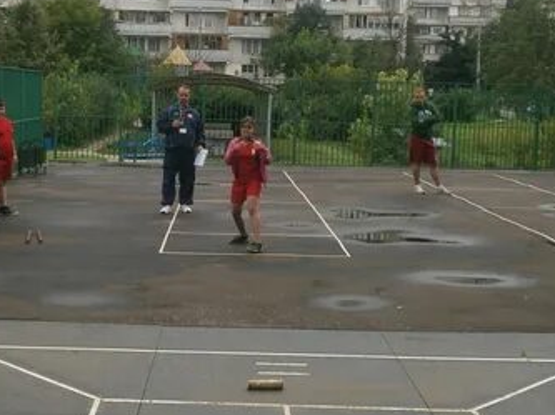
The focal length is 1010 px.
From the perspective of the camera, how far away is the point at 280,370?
7402mm

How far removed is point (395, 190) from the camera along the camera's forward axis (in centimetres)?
2169

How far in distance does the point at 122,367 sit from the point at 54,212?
9586 millimetres

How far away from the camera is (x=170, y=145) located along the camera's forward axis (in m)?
15.9

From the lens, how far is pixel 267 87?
2879 centimetres

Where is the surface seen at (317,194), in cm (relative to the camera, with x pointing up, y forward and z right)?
(28, 2091, 82)

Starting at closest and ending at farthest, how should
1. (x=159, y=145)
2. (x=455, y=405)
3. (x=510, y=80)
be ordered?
(x=455, y=405) < (x=159, y=145) < (x=510, y=80)

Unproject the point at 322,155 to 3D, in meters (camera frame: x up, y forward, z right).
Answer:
(1.55, 30.32, 1.34)

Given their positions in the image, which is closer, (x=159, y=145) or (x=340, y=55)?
(x=159, y=145)

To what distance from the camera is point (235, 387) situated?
693cm

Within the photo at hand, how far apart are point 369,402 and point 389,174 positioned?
20.0 metres

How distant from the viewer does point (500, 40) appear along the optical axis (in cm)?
6089

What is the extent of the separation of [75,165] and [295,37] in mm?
46980

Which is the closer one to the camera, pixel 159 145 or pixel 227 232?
pixel 227 232

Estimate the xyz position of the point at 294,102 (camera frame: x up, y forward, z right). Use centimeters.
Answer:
(326, 3132, 51)

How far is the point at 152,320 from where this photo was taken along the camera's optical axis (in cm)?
889

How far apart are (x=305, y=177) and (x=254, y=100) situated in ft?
21.3

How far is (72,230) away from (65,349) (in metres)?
6.73

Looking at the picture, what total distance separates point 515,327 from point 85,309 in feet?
12.8

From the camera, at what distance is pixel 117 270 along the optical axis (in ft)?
36.9

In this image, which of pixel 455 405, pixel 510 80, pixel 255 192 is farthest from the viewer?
pixel 510 80

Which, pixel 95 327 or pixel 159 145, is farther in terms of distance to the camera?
pixel 159 145

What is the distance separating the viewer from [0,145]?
15.1 meters
